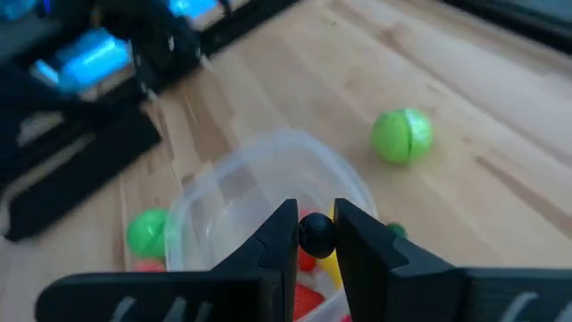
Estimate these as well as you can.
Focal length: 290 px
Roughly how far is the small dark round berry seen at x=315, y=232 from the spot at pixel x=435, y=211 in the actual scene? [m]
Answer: 0.182 metres
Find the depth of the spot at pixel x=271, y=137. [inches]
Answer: 14.1 inches
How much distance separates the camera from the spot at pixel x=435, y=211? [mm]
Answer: 243 millimetres
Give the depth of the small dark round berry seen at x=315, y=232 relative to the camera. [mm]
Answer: 101 millimetres
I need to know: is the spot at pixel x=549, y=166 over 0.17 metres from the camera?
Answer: Yes
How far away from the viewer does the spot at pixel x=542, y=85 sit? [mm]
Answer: 274 millimetres
